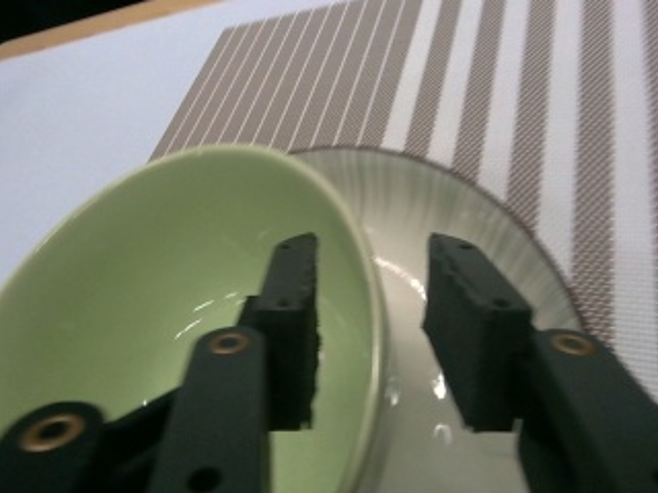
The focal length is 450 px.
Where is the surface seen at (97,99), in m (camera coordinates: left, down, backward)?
(0.182, -0.115, -0.350)

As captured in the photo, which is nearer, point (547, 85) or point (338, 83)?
point (547, 85)

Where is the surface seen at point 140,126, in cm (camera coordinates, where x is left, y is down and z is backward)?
(12.7, -8.1, -30.1)

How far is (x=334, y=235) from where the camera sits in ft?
0.325

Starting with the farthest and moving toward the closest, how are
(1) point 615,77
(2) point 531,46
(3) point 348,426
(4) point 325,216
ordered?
1. (2) point 531,46
2. (1) point 615,77
3. (3) point 348,426
4. (4) point 325,216

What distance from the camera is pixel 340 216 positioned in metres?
0.083

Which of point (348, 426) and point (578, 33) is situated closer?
point (348, 426)

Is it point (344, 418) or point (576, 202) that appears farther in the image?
point (576, 202)

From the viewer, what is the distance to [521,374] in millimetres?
71

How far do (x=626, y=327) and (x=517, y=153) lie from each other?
7.7cm

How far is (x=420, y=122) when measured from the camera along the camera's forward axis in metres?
0.202

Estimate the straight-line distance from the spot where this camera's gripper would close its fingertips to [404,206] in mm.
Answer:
53

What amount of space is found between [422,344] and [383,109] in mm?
123

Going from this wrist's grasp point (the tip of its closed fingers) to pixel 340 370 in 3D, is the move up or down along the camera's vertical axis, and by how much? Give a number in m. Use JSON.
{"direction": "down", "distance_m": 0.031}

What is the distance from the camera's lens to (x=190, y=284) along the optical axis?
153 millimetres

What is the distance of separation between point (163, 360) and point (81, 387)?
0.026 meters

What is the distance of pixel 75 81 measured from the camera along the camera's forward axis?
15.31 inches

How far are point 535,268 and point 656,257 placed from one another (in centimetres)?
4.9

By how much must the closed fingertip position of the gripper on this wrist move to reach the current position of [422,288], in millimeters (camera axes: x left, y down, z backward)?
(-23, 8, -43)

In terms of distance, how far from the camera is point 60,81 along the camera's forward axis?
15.81 inches

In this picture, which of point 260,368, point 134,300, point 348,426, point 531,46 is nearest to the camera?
point 260,368

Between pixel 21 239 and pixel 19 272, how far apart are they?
0.187 metres

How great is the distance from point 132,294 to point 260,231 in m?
0.049

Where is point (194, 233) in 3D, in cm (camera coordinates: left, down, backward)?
(4.3, -0.4, -14.5)

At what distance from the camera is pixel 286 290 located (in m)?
0.077

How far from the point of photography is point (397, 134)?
20.4cm

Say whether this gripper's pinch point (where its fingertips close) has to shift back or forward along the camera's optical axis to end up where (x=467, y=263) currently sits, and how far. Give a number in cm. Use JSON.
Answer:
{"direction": "back", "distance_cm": 2.5}
